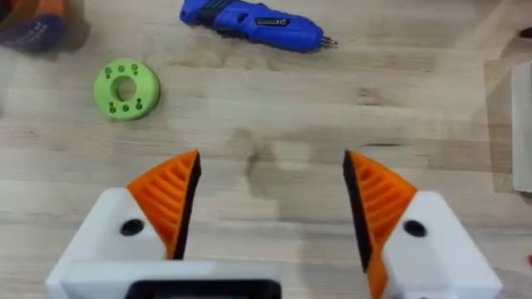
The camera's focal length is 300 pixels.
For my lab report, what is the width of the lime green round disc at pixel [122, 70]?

about 92 millimeters

